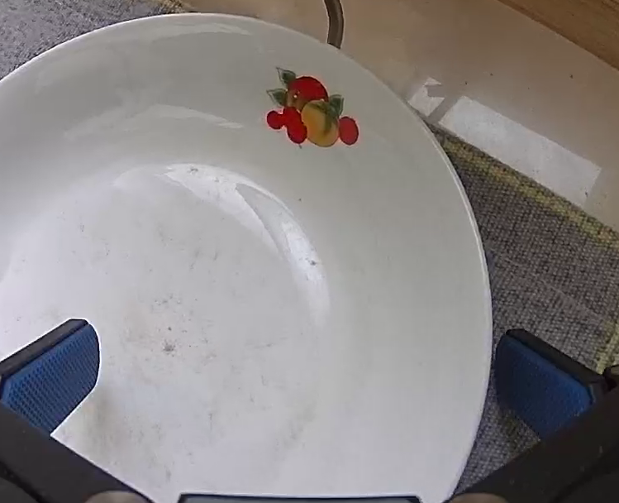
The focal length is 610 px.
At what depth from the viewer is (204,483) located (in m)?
0.15

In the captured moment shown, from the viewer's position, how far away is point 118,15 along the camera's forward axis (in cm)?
22.2

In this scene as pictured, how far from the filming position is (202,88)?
0.593ft

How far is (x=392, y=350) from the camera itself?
14.6 cm

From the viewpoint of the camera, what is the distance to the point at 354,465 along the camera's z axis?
5.43 inches

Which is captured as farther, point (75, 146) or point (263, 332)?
point (75, 146)

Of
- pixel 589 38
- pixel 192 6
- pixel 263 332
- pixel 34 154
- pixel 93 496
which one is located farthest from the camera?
pixel 192 6

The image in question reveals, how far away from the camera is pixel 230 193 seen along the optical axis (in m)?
0.18

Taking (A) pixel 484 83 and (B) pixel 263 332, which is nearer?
(B) pixel 263 332

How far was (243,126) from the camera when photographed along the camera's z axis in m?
0.18

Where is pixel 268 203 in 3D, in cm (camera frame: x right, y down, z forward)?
(-1.2, -1.4, 17.6)

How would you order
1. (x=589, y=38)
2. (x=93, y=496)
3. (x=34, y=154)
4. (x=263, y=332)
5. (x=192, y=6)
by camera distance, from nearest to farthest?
(x=93, y=496), (x=589, y=38), (x=263, y=332), (x=34, y=154), (x=192, y=6)

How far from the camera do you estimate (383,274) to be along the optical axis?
15.4 cm

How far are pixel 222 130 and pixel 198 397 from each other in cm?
7.9

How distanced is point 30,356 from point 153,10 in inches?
6.21

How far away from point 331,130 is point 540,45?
0.273ft

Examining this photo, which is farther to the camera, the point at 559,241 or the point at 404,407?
the point at 559,241

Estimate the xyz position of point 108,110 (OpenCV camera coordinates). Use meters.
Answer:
(-0.064, -0.044, 0.186)

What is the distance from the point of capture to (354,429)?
0.469 feet

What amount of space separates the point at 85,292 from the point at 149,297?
0.86 inches

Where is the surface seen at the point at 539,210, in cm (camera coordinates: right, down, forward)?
(6.6, -1.1, 16.8)

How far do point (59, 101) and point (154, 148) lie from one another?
0.118 ft

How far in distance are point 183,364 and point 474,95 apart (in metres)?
0.12
